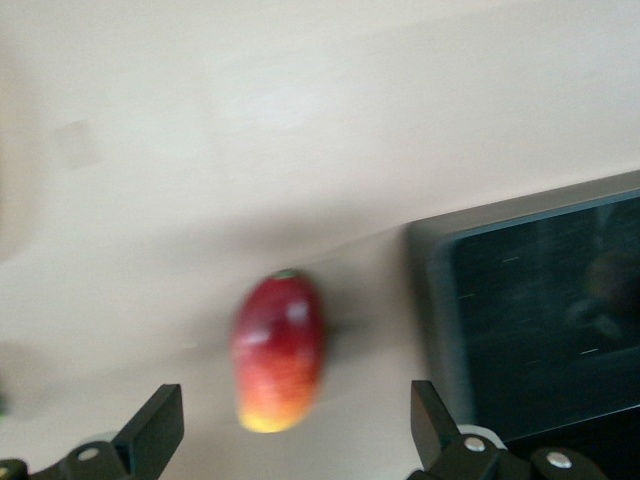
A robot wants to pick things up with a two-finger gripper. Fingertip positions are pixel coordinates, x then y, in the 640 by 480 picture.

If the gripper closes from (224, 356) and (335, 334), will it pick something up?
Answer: Yes

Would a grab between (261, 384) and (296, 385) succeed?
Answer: No

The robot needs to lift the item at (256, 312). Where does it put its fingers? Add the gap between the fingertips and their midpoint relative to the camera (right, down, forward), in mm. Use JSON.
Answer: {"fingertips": [[223, 353], [335, 342]], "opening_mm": 84, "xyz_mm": [-32, 77, 289]}

